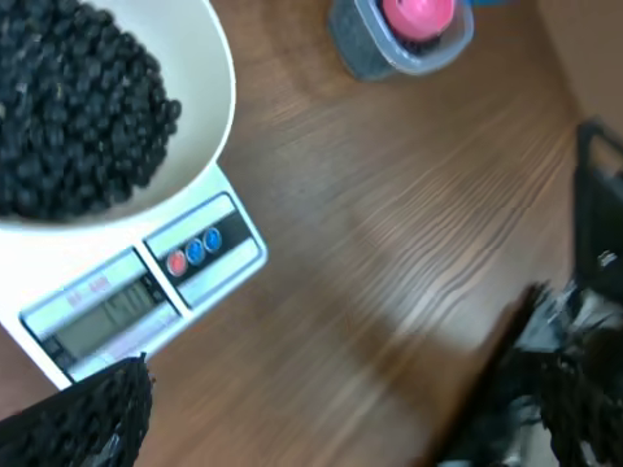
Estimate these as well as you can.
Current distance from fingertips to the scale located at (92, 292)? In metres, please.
0.205 m.
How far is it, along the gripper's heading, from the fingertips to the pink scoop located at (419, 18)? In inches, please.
15.6 in.
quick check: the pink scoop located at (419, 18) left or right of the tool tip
Right.
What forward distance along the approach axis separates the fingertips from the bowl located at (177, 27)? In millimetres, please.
192 mm.
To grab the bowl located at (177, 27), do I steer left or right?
Left.
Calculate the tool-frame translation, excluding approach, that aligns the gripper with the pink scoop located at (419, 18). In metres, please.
Right by 0.063 m; up by 0.082 m.
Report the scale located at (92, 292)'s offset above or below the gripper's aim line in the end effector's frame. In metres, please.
Down by 0.061 m.
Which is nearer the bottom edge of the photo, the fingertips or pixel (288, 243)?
The fingertips.
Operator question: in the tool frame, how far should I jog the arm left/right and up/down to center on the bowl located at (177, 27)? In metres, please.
Left by 0.100 m; up by 0.073 m.
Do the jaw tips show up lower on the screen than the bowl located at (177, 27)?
Yes.
